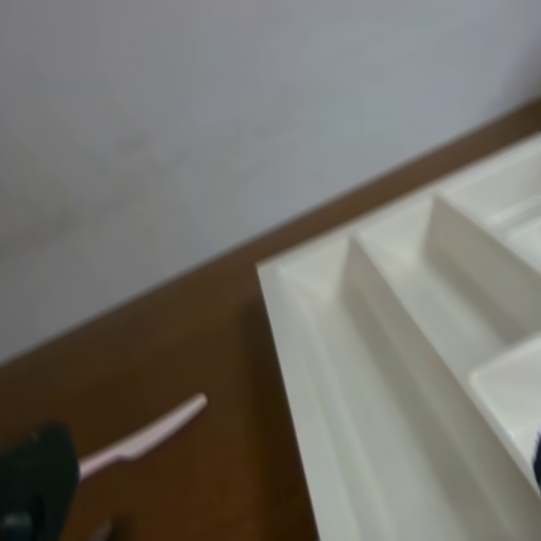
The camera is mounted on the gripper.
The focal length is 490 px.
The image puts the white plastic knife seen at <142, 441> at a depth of 38.8 cm.
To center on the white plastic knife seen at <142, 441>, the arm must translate left.
